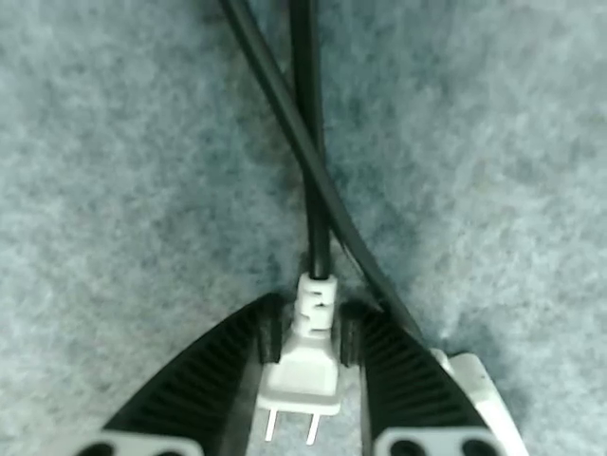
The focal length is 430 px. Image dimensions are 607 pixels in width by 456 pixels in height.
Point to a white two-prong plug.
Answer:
(305, 365)

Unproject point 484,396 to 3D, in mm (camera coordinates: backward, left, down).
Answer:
(-104, -41, 41)

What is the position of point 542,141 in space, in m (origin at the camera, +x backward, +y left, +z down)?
(-0.090, -0.048, -0.018)

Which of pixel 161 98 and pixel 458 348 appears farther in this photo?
pixel 458 348

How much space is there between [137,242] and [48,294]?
0.030m

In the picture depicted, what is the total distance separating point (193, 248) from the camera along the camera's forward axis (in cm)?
10.3

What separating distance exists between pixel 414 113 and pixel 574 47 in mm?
32

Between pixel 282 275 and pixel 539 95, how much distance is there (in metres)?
0.068

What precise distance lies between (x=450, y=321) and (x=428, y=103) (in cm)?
5.7

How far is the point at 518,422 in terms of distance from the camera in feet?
0.420

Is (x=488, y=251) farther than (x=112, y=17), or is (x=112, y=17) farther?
(x=488, y=251)

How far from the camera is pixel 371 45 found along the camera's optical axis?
0.082 meters

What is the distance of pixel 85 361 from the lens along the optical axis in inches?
4.69

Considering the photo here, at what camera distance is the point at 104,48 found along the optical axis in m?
0.083

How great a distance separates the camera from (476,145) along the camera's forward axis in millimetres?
91

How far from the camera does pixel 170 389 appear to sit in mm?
89

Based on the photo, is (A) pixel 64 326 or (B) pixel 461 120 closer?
(B) pixel 461 120

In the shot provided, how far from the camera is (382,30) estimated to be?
8.1cm
